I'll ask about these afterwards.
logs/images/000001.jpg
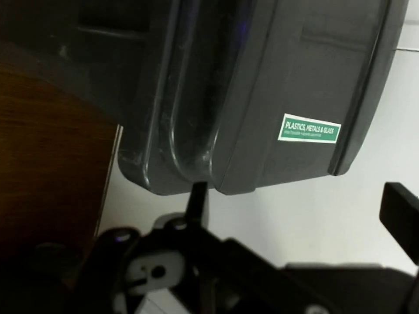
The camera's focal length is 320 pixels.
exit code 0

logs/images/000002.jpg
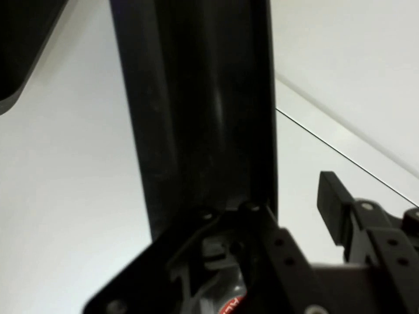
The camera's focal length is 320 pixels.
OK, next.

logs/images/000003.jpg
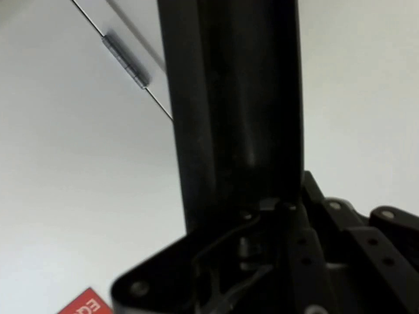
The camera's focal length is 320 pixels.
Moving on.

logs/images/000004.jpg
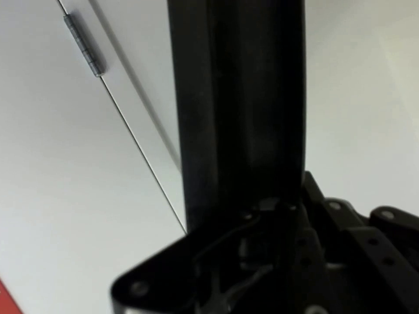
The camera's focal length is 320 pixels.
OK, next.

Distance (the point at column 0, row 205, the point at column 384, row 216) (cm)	71.7
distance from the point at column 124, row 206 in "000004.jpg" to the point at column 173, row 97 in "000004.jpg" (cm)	24.4
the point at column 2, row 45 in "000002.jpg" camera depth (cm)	53.6
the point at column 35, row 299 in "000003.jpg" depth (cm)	69.4
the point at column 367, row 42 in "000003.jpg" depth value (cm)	64.6
